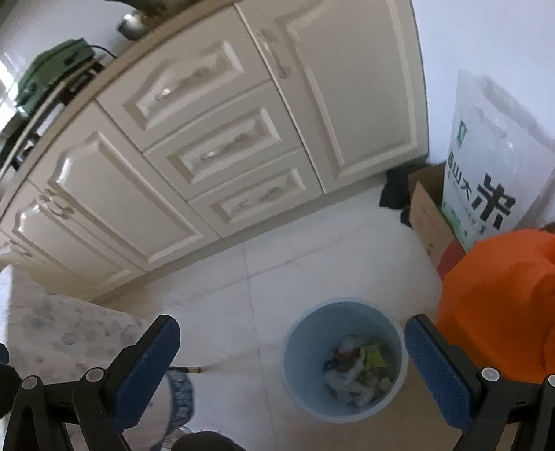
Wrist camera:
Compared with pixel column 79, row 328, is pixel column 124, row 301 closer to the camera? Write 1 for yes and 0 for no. 0
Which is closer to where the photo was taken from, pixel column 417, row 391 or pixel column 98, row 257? Pixel column 417, row 391 is closer.
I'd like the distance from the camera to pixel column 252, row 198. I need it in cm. Depth: 88.3 cm.
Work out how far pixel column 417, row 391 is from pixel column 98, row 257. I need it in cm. Around 121.9 cm, point to point.
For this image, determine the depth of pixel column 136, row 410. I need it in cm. Approximately 6.3 cm.
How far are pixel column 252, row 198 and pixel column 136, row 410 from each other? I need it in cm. Close to 83.4 cm.
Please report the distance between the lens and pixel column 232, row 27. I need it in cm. It's about 47.3 cm away.
